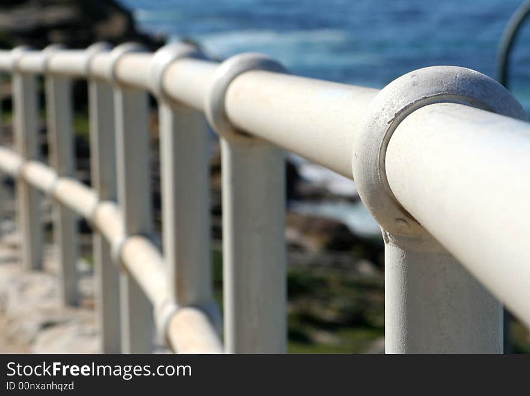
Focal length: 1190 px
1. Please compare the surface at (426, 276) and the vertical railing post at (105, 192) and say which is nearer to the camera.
the surface at (426, 276)
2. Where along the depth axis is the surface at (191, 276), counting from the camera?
2.61 metres
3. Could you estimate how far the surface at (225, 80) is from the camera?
2.14 metres
